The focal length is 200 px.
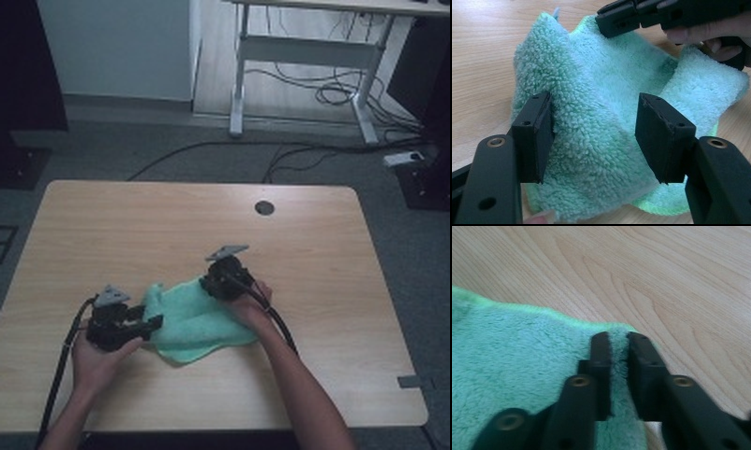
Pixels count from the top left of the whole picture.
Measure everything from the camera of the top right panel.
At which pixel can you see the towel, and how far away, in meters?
[603, 74], 0.183 meters

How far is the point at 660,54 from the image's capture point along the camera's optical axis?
22.9cm

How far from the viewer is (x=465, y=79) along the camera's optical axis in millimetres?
135

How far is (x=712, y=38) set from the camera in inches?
7.39

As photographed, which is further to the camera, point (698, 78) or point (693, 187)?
point (698, 78)

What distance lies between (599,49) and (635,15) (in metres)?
0.044

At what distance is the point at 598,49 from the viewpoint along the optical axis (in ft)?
0.633

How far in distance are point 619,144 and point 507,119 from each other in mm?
79

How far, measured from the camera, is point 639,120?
4.22 inches

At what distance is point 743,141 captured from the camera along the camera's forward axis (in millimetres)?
210

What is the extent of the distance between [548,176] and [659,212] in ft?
0.225

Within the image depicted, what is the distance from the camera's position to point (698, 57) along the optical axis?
202 millimetres

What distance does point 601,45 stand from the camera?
0.654ft

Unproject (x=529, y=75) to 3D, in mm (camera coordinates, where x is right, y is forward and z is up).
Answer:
(-41, 112, 21)

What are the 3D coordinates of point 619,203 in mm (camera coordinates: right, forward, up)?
(9, 104, -46)

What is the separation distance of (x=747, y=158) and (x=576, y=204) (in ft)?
0.579

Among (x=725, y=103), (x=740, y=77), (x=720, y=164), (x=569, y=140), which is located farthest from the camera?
(x=740, y=77)

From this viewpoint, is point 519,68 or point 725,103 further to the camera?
point 725,103
